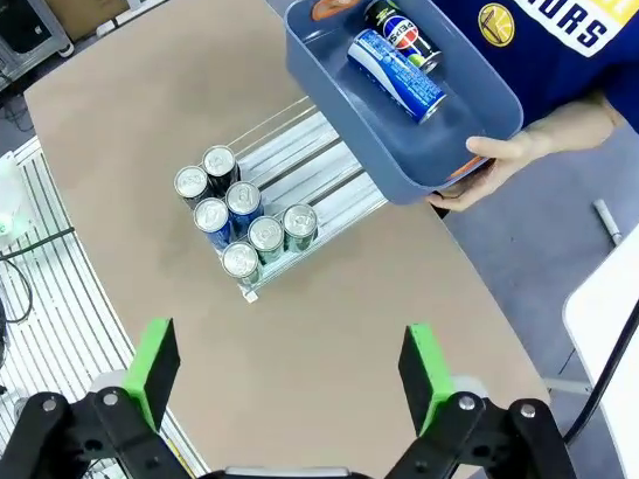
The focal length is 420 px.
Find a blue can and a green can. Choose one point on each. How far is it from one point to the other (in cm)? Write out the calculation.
Blue can: at (390, 70), depth ≈ 48.4 cm
Green can: at (299, 219), depth ≈ 60.6 cm
Difference in the image plane ≈ 21.2 cm
Depth difference = 60.6 - 48.4 = 12.2 cm
Total distance = sqrt(difference in the image plane^2 + depth difference^2) = sqrt(21.2^2 + 12.2^2) = 24.5 cm
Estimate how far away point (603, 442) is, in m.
1.333
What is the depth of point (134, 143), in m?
0.799
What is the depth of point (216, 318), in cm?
71.0
